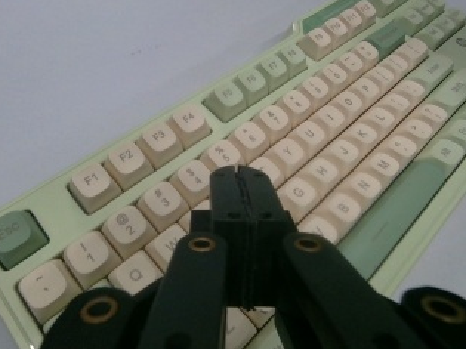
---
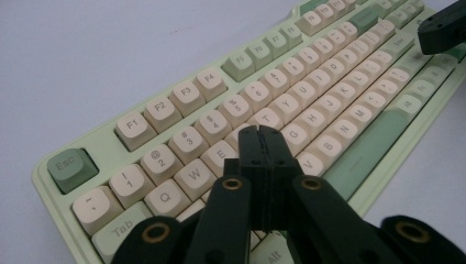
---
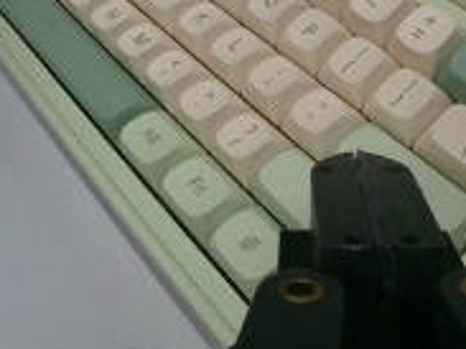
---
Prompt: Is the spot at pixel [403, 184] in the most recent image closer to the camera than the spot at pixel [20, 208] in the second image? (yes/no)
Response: yes

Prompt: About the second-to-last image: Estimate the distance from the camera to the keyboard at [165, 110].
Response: around 14.4 cm

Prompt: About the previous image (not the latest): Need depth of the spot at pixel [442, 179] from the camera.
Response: around 16.8 cm

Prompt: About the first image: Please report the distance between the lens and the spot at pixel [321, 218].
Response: around 15.1 cm

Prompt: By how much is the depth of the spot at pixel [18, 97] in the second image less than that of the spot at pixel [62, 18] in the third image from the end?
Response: 7.1 cm

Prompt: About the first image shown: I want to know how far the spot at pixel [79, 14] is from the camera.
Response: around 27.0 cm

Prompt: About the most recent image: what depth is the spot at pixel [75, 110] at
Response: around 18.4 cm

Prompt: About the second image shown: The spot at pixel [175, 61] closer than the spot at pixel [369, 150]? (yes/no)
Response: no

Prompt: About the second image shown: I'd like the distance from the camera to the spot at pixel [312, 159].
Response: around 13.8 cm

